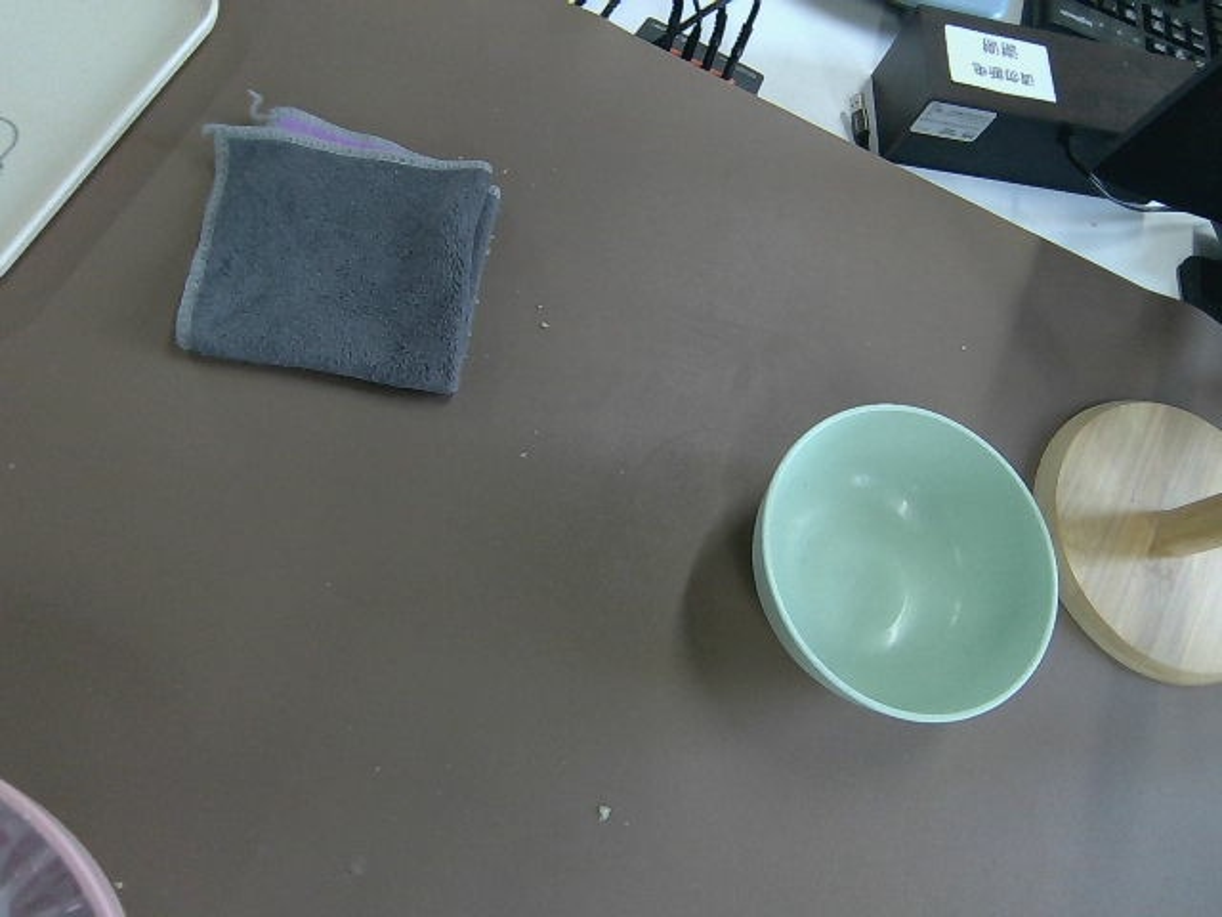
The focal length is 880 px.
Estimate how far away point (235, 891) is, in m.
0.33
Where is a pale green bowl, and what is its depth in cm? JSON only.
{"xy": [905, 562], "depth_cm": 41.3}
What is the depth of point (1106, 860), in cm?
40.2
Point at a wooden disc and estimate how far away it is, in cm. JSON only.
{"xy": [1146, 554], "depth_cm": 44.7}
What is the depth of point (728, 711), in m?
0.39
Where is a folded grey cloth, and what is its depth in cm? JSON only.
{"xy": [342, 268], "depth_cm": 40.5}
